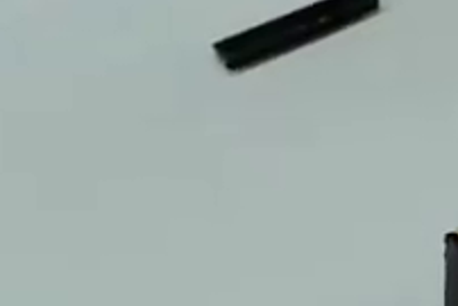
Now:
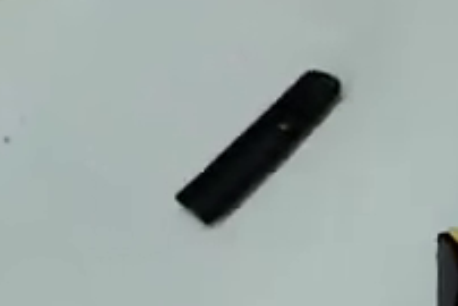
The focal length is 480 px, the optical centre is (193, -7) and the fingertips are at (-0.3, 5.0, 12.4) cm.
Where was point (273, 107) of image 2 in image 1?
[318, 3]
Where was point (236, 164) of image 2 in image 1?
[271, 34]
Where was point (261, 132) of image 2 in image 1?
[302, 18]
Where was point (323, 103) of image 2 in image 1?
[360, 10]
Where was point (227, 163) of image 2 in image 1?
[264, 32]
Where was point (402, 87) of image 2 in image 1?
[432, 20]
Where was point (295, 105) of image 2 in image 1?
[337, 7]
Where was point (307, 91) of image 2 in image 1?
[349, 0]
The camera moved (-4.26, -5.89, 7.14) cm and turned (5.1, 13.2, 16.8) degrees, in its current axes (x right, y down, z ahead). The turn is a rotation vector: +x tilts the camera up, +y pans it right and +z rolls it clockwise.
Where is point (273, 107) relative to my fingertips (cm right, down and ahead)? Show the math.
In image 1: (318, 3)
Lens distortion: small
With the camera's turn undone = (318, 3) rotated by (-5.1, -13.2, -16.8) degrees = (210, 25)
Parallax in y = 25 − 107 = -82 px
Pixels from centre = 25 − (-7) = 32 px
Depth = (focal length × move down − pixels from centre × move ahead) / parallax = (480 × (-5.89) − 32 × 7.14) / (-82) = (-2827.2 − 228.48) / (-82) = -3055.68 / (-82) = 37.3 cm
Right of the camera ≈ 6.4 cm
Down from the camera ≈ 9.2 cm
From the fingertips = (right, down, depth) − fingertips = (6.4, 9.2, 37.3) − (-0.3, 5.0, 12.4) = (6.7, 4.2, 24.9) cm
Would the fingertips close on that exact spot? no
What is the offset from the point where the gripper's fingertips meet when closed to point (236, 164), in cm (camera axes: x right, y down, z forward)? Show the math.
In image 1: (271, 34)
Lens distortion: too large to triangulate
Depth by eye ≈ 32.8 cm
Right of the camera ≈ 3.1 cm
Down from the camera ≈ 12.3 cm
From the fingertips = (right, down, depth) − fingertips = (3.1, 12.3, 32.8) − (-0.3, 5.0, 12.4) = (3.4, 7.3, 20.4) cm
Would the fingertips close on that exact spot? no
